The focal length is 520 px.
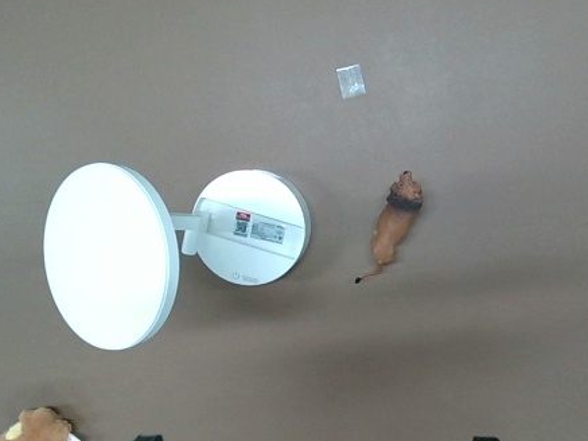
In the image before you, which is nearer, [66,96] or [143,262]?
[143,262]

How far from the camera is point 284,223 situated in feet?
1.750

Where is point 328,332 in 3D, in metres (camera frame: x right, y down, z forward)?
(0.039, 0.123, 0.564)

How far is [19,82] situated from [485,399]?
0.610 metres

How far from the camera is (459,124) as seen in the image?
1.696 ft

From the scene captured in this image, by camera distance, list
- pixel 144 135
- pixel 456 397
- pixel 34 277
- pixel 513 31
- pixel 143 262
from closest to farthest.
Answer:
pixel 143 262 < pixel 513 31 < pixel 456 397 < pixel 144 135 < pixel 34 277

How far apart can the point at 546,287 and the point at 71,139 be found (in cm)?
53.2

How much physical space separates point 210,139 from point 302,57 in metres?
0.128

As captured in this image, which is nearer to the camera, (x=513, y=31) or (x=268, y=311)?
(x=513, y=31)

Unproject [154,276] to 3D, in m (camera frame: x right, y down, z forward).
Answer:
(-0.084, 0.034, 0.326)

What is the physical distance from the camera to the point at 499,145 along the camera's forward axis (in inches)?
20.12

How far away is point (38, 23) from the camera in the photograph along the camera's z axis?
593mm

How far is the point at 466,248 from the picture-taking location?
1.727ft

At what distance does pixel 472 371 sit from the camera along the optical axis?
0.536 metres

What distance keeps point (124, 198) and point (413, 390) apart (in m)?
0.376

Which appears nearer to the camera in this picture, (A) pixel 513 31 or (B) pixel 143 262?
(B) pixel 143 262

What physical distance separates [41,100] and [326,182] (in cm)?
32.2

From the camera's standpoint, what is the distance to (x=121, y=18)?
0.575m

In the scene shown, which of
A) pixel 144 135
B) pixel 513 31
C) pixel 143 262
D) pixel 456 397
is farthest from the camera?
pixel 144 135

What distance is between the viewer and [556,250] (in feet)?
1.669

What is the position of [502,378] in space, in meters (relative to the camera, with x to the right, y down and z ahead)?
(0.224, 0.170, 0.531)

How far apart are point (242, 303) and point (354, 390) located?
0.157 meters

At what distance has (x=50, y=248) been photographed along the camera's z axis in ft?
1.216
